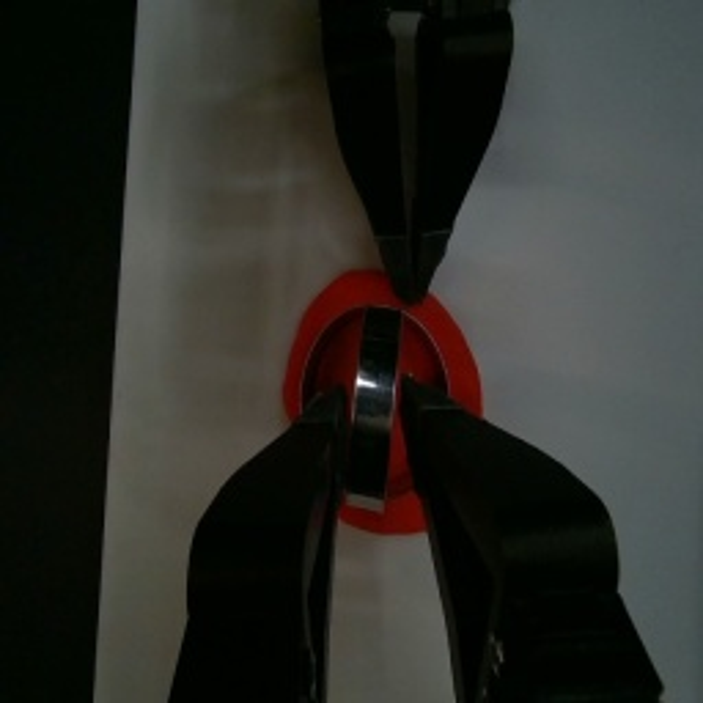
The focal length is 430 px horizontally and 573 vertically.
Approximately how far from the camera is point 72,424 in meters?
0.198

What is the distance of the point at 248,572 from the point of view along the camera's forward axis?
2.76 inches

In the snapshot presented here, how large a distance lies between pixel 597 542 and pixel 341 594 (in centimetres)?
13.7

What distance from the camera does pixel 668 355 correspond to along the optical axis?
182 millimetres

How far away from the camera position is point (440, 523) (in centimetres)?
11.5

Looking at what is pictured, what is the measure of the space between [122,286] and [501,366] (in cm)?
17.1

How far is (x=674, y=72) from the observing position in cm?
18.6

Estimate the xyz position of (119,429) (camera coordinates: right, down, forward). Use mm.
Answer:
(-107, 28, 196)

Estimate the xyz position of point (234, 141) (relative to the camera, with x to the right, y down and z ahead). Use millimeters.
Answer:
(-55, -72, 197)

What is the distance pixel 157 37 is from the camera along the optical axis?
0.197 metres

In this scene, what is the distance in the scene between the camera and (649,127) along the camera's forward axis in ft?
0.610

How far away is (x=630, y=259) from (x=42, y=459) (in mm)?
272

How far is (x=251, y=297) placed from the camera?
0.194 m

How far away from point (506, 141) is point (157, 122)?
0.520 feet

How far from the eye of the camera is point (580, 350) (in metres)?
0.182

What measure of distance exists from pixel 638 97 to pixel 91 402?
266 mm

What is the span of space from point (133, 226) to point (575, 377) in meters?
0.202

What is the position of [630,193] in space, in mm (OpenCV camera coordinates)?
(120, -51, 185)
